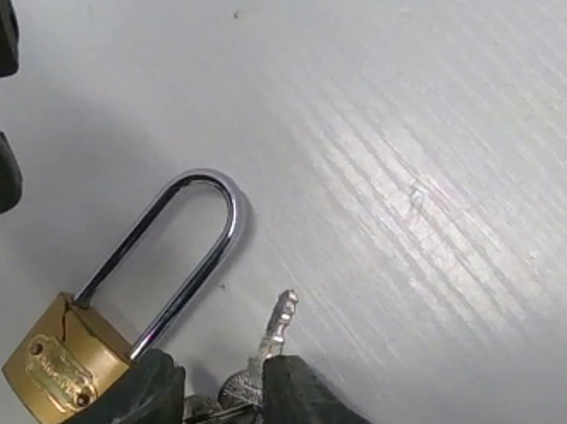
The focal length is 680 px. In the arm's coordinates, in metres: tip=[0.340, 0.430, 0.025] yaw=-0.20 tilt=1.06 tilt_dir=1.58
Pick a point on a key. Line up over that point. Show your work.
Key: pixel (243, 388)
Spot straight below the gripper: (233, 366)
Offset right in the image: about 0.003 m
Offset up in the image: about -0.005 m
Image right, in the arm's axes = (cos(yaw), sin(yaw)) = (cos(-0.20), sin(-0.20)) = (0.980, -0.199)
Image up, in the arm's axes = (-sin(yaw), cos(yaw)) = (0.199, 0.980)
Move = offset right * image right + offset up * image up = 0.003 * (0.980, -0.199) + (-0.005) * (0.199, 0.980) = (0.002, -0.005) m
New position = tip + move = (0.340, 0.430) + (0.002, -0.005) = (0.342, 0.425) m
Length of the move = sqrt(0.002^2 + (-0.005)^2) = 0.005 m
Lined up already (within 0.02 m)? 0.005 < 0.02, so yes
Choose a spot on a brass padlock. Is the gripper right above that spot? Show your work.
Brass padlock: pixel (71, 356)
Spot straight below the gripper: (233, 366)
Offset right in the image: about -0.037 m
Offset up in the image: about 0.003 m
Image right, in the arm's axes = (cos(yaw), sin(yaw)) = (cos(-0.20), sin(-0.20)) = (0.980, -0.199)
Image up, in the arm's axes = (-sin(yaw), cos(yaw)) = (0.199, 0.980)
Move = offset right * image right + offset up * image up = -0.037 * (0.980, -0.199) + 0.003 * (0.199, 0.980) = (-0.036, 0.010) m
New position = tip + move = (0.340, 0.430) + (-0.036, 0.010) = (0.304, 0.440) m
Length of the move = sqrt((-0.036)^2 + 0.010^2) = 0.037 m
Lined up (within 0.02 m)? 0.037 >= 0.02, so no
